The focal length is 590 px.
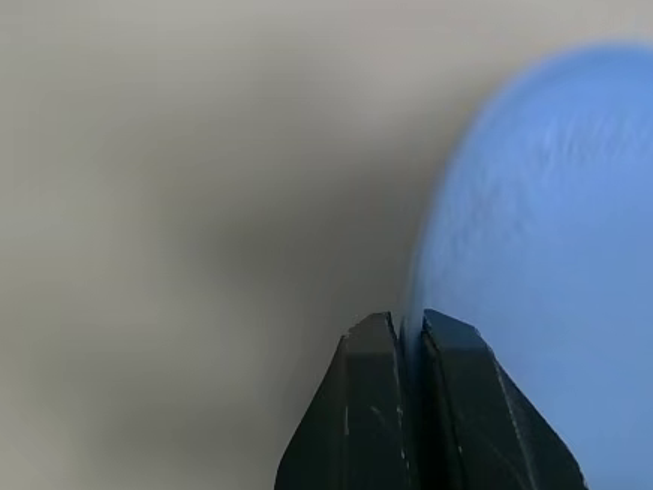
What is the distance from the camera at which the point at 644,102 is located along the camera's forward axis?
0.519 ft

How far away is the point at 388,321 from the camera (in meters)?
0.089

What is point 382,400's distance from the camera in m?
0.069

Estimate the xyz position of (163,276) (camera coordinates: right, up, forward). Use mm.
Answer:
(-36, -7, 132)

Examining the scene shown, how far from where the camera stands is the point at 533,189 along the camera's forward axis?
14.0cm

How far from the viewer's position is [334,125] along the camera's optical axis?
158 millimetres

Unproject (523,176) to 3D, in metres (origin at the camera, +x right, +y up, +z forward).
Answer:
(0.047, 0.016, 0.139)

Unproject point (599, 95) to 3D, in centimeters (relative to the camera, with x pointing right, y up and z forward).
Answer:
(7.1, 3.9, 15.2)

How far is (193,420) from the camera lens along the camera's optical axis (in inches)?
4.55

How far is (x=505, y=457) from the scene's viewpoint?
6.3 centimetres

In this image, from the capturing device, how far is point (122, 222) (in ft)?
0.440

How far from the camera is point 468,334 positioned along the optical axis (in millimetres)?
84
